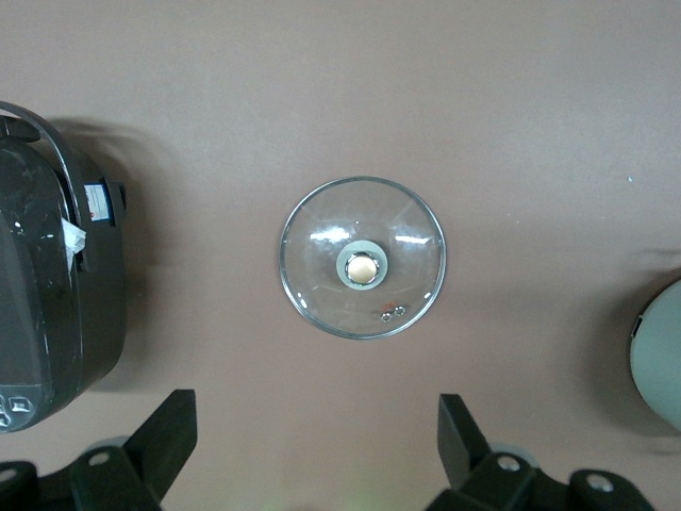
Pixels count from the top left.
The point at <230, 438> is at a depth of 0.66 metres.
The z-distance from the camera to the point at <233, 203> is 0.59 metres.
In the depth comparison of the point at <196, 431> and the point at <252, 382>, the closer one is the point at <196, 431>.
